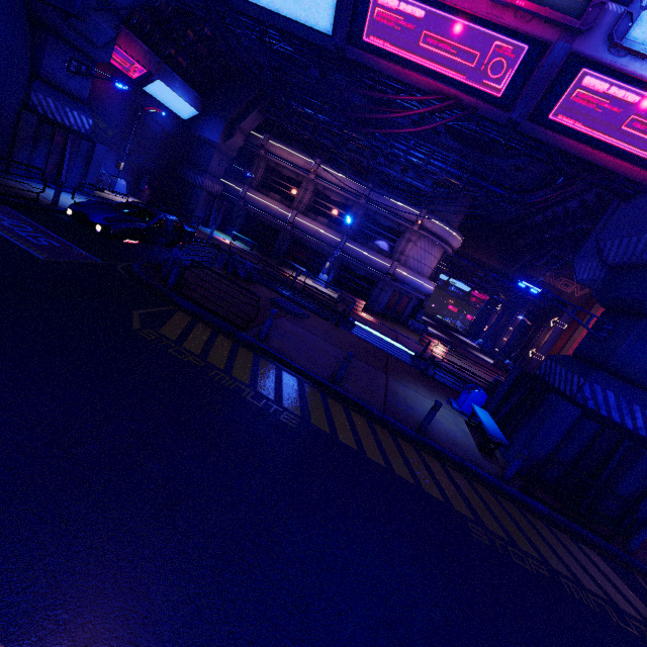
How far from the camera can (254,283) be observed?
17094 millimetres

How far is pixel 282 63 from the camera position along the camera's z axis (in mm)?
9195

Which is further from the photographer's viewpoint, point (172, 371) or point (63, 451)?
point (172, 371)

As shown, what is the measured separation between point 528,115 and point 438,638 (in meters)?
10.4

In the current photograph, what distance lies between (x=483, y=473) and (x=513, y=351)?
3760cm

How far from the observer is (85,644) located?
2.72 meters

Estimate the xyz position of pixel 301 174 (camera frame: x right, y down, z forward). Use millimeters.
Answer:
(-1889, -12957, 28109)

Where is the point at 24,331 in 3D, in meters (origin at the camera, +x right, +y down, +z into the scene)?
(-5.40, 0.14, 5.84)

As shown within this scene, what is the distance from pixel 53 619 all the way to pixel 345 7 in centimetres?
1191

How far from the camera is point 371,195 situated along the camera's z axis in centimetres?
2666

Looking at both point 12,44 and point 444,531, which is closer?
point 444,531

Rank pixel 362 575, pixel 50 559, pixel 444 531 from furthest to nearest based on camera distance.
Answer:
pixel 444 531 → pixel 362 575 → pixel 50 559

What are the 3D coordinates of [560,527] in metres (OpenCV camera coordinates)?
(6.34, 5.45, 8.66)

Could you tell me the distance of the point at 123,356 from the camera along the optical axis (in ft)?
21.4

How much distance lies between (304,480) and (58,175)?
18616 millimetres

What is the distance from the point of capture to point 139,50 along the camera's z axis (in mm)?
18719

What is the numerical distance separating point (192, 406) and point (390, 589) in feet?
14.2

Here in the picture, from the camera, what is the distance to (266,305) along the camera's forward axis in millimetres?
14234

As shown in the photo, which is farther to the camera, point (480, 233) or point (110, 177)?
point (480, 233)

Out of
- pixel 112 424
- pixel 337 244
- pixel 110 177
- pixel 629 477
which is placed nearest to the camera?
pixel 112 424

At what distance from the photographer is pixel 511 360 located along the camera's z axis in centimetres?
4031

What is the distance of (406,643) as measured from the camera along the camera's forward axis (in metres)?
3.97

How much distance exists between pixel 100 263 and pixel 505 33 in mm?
12393
